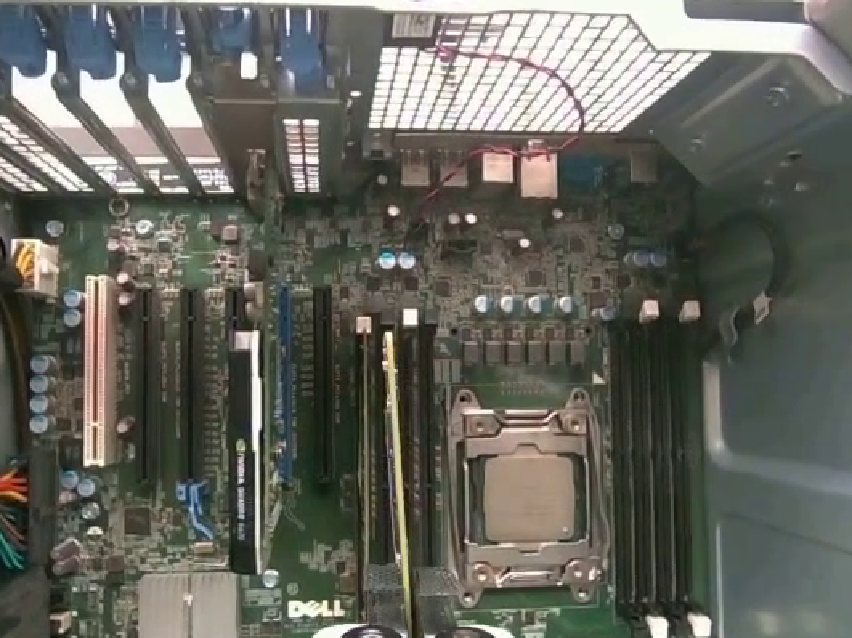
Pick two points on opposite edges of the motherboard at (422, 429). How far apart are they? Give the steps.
Physical size ≈ 29.9 cm
Edge pixels: (51, 450), (678, 416)
Apparent size = √((678 - 51)² + (450 - 416)²) = 628 px
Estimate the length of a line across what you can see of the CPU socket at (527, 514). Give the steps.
Physical size ≈ 8.3 cm
Edge pixels: (523, 411), (531, 587)
Apparent size = √((531 - 523)² + (587 - 411)²) = 176 px
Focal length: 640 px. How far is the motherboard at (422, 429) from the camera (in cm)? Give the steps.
Distance from the camera = focal length × physical size / apparent size = 640 × 29.9 / 628 = 30.5 cm
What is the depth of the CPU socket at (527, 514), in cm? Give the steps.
Distance from the camera = focal length × physical size / apparent size = 640 × 8.3 / 176 = 30.2 cm
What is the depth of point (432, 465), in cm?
30.2
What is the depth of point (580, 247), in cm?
31.4
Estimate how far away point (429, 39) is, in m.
0.179
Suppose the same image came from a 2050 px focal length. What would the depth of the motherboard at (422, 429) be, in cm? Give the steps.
Distance from the camera = focal length × physical size / apparent size = 2050 × 29.9 / 628 = 97.6 cm
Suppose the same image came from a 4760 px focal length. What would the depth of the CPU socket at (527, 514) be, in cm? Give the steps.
Distance from the camera = focal length × physical size / apparent size = 4760 × 8.3 / 176 = 224.5 cm
